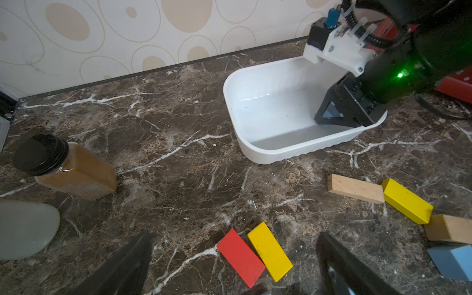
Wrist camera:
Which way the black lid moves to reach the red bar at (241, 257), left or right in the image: right.
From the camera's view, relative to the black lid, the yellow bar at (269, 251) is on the right.
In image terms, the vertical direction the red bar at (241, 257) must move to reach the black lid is up.
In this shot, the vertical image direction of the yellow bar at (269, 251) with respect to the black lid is down.
